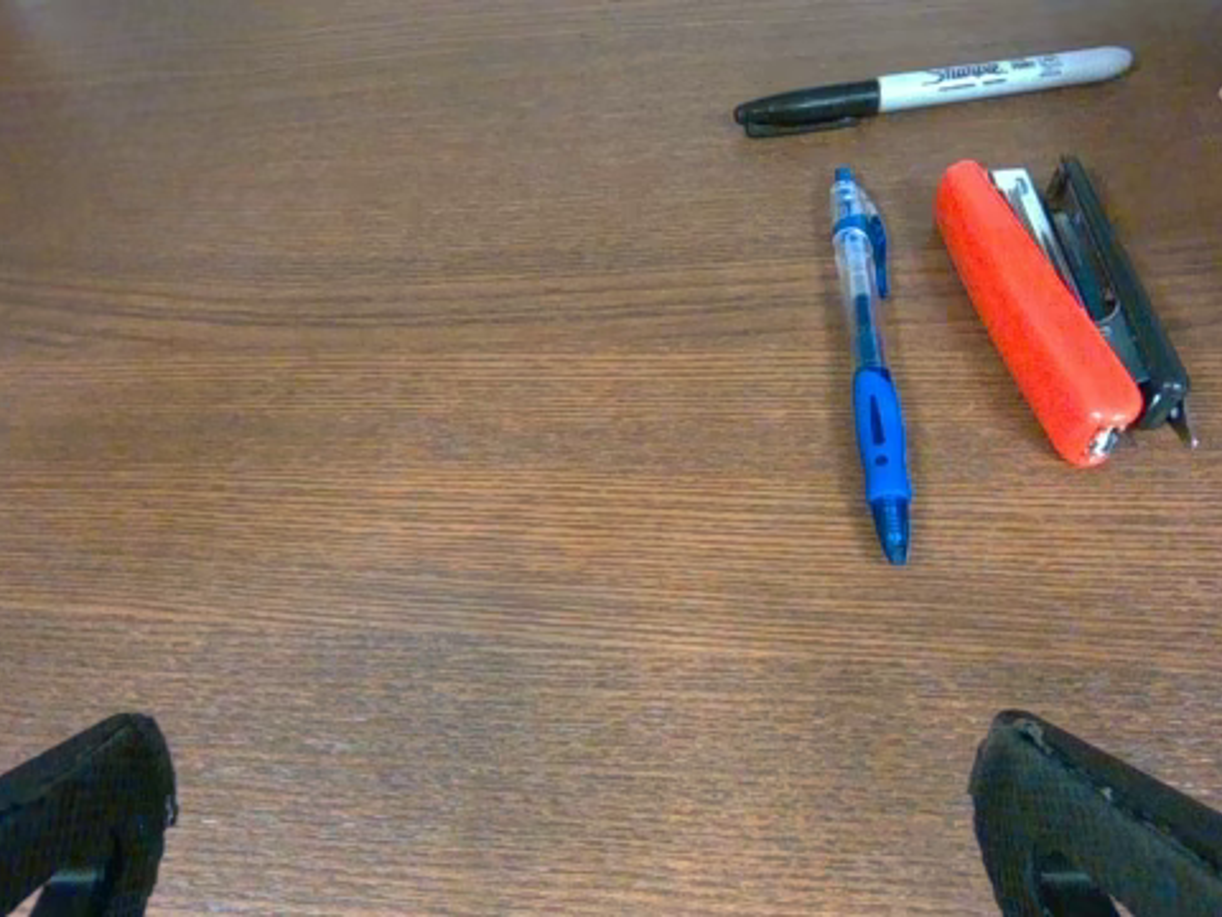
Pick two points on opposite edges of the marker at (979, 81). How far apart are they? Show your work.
Physical size ≈ 13.6 cm
Edge pixels: (740, 121), (1132, 56)
Size in pixels = √((1132 - 740)² + (121 - 56)²) = 397 px
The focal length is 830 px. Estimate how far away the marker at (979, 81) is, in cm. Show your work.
Distance = focal length · physical size / size in pixels = 830 · 13.6 / 397 = 28.4 cm
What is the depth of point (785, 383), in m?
0.245
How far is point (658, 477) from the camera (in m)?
0.234
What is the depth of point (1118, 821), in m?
0.071
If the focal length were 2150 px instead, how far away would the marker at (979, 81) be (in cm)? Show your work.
Distance = focal length · physical size / size in pixels = 2150 · 13.6 / 397 = 73.7 cm
